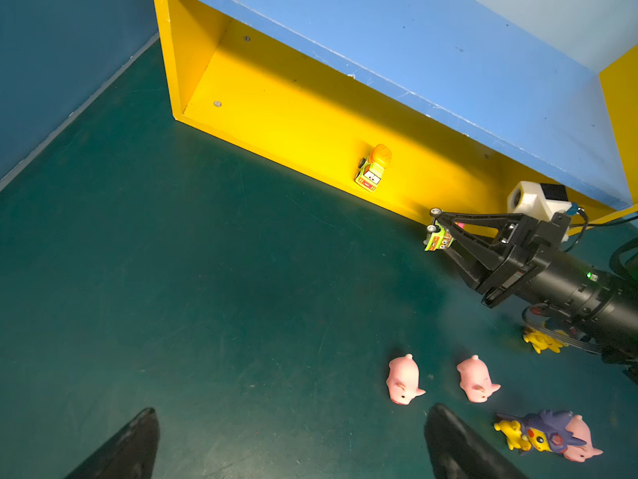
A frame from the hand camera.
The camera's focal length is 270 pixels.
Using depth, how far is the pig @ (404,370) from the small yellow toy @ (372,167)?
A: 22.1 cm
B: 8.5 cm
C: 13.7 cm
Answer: A
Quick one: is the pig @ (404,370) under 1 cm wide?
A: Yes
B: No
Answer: B
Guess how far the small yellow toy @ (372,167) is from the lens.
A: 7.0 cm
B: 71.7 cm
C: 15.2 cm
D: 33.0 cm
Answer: D
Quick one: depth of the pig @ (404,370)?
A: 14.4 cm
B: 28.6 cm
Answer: B
